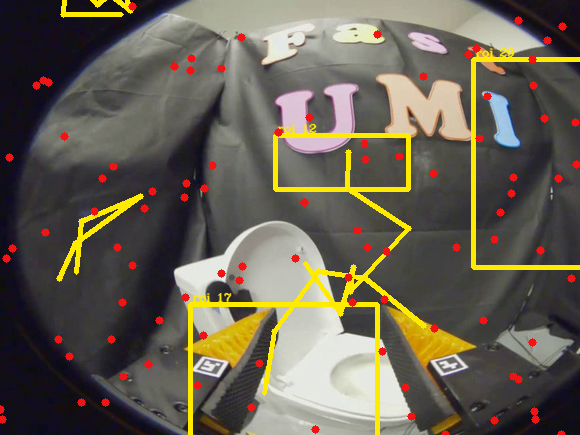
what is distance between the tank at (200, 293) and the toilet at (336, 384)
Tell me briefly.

About 38.8 centimetres.

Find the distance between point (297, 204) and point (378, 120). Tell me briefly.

Around 42.4 centimetres.

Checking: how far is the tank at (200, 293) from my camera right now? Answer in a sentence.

Its depth is about 31.3 centimetres.

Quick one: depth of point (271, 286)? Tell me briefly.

Estimated at 43.7 centimetres.

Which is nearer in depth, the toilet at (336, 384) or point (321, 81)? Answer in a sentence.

The toilet at (336, 384) is closer.

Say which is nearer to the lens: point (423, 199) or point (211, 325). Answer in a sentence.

Point (211, 325) is nearer.

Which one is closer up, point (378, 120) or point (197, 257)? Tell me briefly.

Looks like point (378, 120).

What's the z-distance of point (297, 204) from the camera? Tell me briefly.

72.6 centimetres, roughly.

